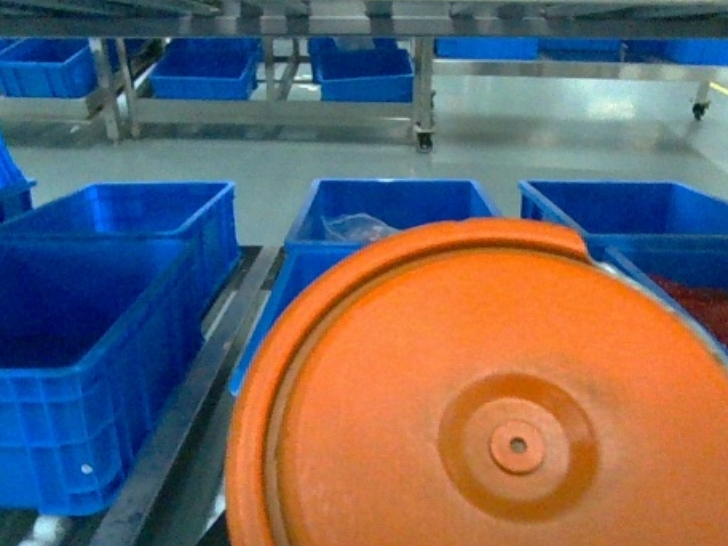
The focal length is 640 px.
Q1. Depth check: which is nearer the camera, the surface at (x=136, y=414) or the surface at (x=64, y=213)? Tell me briefly.
A1. That would be the surface at (x=136, y=414).

Q2. Camera distance of the surface at (x=704, y=214)? No need to be exact. Tell me briefly.
A2. About 123 centimetres from the camera.

Q3. Of the surface at (x=505, y=446) and the surface at (x=75, y=409), which lies nearer to the camera? Tell me briefly.
A3. The surface at (x=505, y=446), it seems.

Q4. Is the surface at (x=562, y=411) nearer to the camera than the surface at (x=149, y=326), or the other way round? Tell me briefly.
A4. The surface at (x=562, y=411) is closer to the camera.

